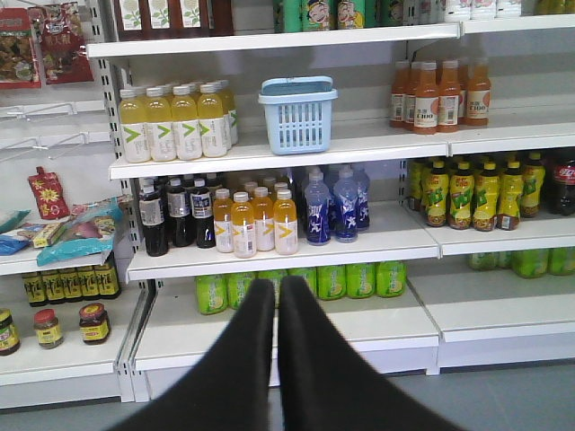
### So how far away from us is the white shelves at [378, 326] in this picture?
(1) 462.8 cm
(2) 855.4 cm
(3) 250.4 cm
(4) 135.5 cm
4

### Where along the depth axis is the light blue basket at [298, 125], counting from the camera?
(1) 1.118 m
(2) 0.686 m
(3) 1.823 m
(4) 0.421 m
1

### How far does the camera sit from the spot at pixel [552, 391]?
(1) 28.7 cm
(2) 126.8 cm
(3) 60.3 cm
2

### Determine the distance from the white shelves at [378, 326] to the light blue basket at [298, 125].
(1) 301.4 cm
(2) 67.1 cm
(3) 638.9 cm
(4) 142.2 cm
2

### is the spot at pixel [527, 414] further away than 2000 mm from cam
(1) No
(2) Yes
1

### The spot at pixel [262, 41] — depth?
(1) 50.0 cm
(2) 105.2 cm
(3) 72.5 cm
2

